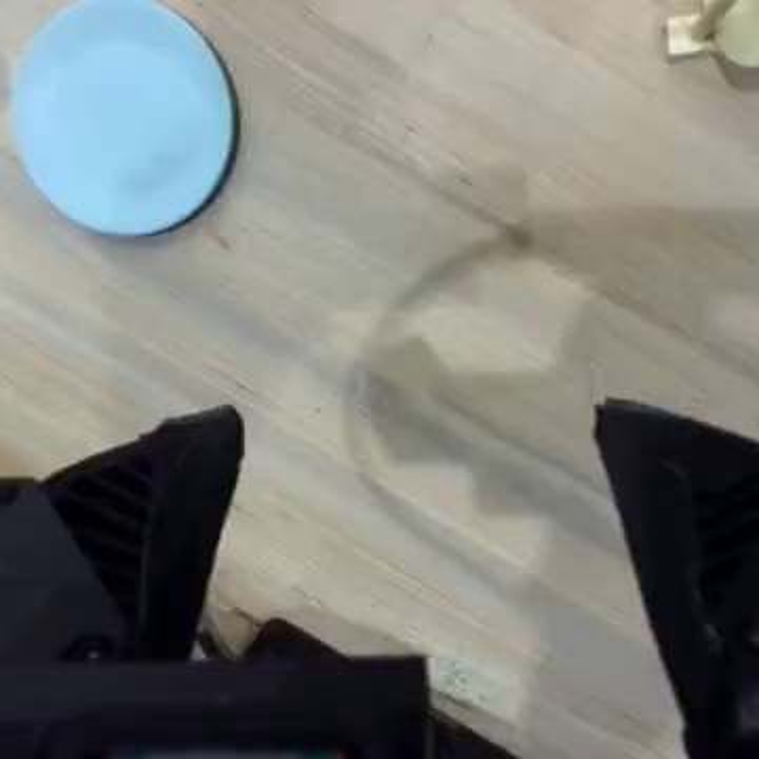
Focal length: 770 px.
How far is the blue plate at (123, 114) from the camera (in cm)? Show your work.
Actual size ≈ 12.0 cm
Edges: (9, 118), (237, 118)
Apparent size = 237 - 9 = 228 px
Depth = focal length · actual size / apparent size = 770 · 12.0 / 228 = 40.5 cm
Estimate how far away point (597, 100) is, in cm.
36.3
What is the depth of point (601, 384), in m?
0.389
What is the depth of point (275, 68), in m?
0.378
